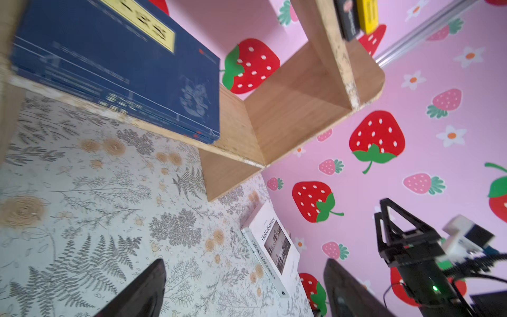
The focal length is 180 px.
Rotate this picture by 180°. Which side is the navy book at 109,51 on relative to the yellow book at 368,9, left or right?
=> Right.
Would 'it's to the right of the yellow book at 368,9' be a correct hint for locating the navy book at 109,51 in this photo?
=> No.
